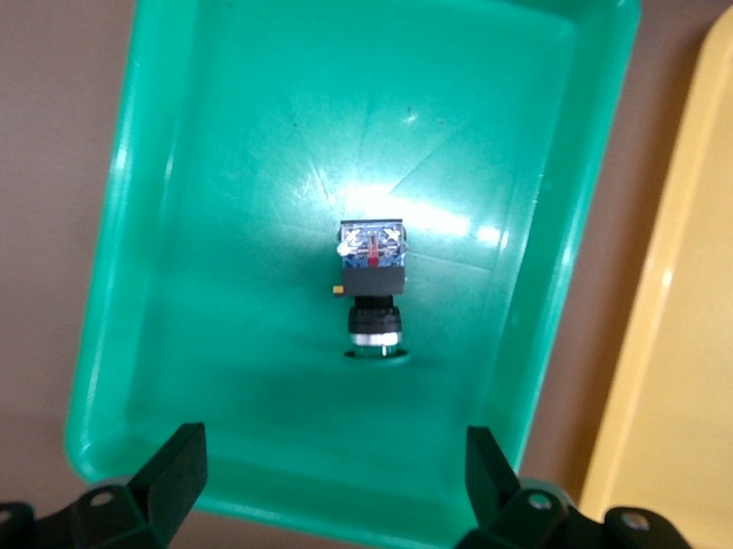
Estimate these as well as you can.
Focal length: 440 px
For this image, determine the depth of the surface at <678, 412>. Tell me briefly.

0.267 metres or so.

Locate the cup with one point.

I can't find the cup in this picture.

